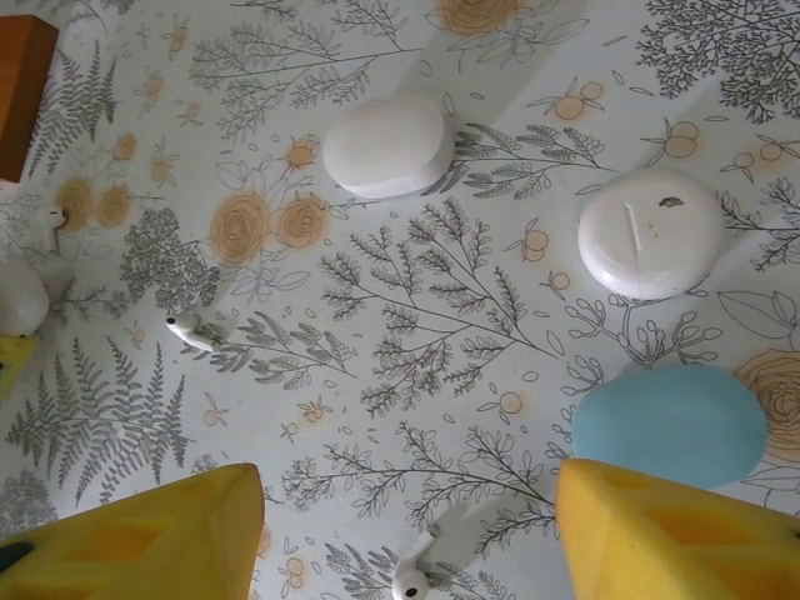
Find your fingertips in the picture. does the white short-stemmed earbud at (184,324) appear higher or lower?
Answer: Higher.
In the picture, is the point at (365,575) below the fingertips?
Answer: Yes.
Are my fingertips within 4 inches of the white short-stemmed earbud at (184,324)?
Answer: No.
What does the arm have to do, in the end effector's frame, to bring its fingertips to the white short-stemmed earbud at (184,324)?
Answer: Left: 4.7 inches; down: 2.0 inches; forward: 6.4 inches.
